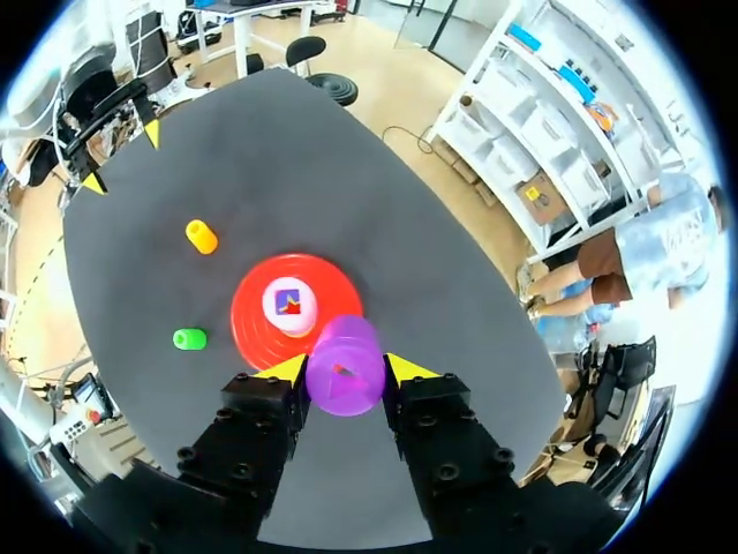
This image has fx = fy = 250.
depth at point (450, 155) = 140.1 cm
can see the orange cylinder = Y
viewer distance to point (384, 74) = 162.8 cm
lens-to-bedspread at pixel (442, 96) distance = can't see any bedspread
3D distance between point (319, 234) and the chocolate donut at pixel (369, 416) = no chocolate donut in this image
